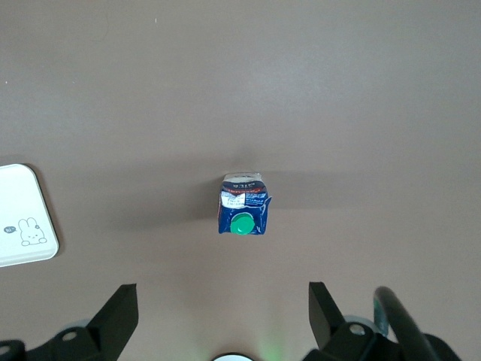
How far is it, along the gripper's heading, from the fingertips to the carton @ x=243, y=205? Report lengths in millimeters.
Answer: Around 245 millimeters to go.
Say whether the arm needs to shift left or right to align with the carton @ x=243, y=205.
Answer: I'm going with right.
